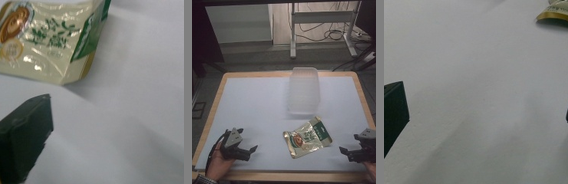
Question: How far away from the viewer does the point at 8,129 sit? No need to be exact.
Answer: 63 millimeters

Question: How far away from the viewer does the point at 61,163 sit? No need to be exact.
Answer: 139 millimeters

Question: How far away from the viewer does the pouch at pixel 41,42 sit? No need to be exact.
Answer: 202 millimeters

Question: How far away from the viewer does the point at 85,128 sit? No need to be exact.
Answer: 149 millimeters

